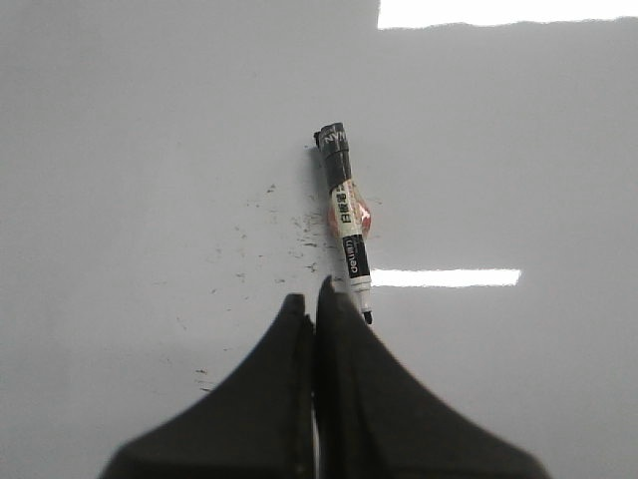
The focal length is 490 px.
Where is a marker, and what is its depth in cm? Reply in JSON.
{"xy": [331, 140], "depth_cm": 33.4}
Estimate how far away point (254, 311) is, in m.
0.340
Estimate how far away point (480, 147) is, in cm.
36.3
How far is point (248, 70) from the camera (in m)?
0.371
